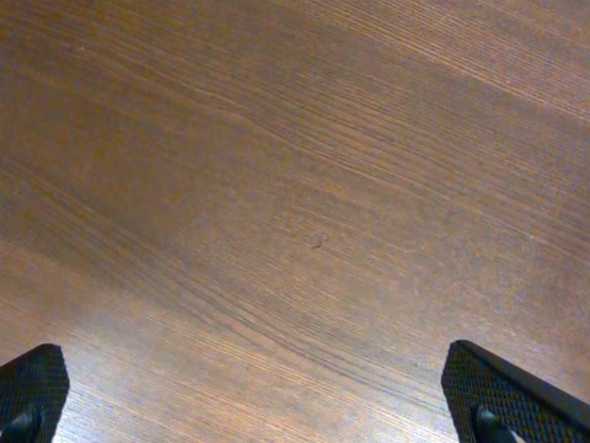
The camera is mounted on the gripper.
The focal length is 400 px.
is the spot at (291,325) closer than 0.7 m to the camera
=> Yes
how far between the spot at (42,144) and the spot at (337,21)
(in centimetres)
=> About 28 cm
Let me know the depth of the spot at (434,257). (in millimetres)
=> About 346 mm
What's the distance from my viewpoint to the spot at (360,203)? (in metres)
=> About 0.34 m
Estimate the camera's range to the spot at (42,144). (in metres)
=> About 0.33 m
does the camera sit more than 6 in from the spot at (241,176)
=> Yes
